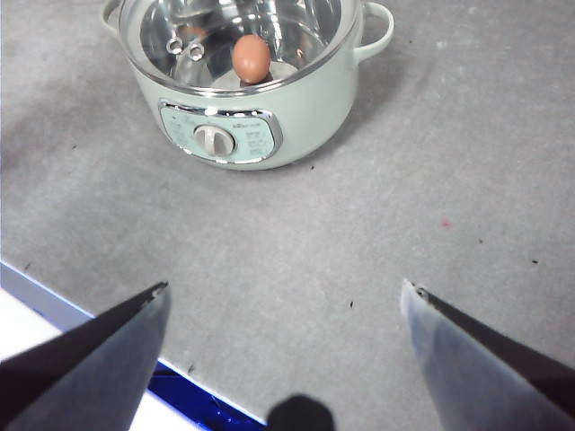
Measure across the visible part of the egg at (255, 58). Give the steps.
Physical size ≈ 4.0 cm
Endpoints: (233, 62), (269, 56)
Size in pixels = √((269 - 233)² + (62 - 56)²) = 36 px
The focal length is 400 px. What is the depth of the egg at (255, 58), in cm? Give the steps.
Distance = focal length × physical size / size in pixels = 400 × 4.0 / 36 = 44.4 cm
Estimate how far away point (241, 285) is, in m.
0.411
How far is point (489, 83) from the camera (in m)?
0.508
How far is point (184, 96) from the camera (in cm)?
36.2
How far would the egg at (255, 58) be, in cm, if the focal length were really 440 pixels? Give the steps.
Distance = focal length × physical size / size in pixels = 440 × 4.0 / 36 = 48.9 cm
